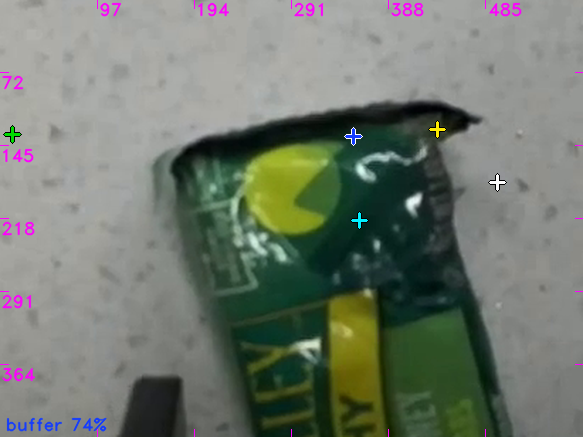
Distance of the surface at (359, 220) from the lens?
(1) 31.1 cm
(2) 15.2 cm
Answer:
2
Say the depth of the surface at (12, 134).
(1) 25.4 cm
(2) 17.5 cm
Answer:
2
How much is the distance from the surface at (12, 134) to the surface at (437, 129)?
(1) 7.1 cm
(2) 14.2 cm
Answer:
1
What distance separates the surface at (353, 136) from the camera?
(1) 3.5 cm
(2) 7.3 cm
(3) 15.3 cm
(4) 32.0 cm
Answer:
3
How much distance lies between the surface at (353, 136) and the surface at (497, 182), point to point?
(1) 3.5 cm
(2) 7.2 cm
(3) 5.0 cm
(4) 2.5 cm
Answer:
1
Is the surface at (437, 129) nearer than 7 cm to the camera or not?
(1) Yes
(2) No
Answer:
2
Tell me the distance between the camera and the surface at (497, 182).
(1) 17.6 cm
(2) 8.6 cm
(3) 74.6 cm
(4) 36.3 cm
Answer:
1
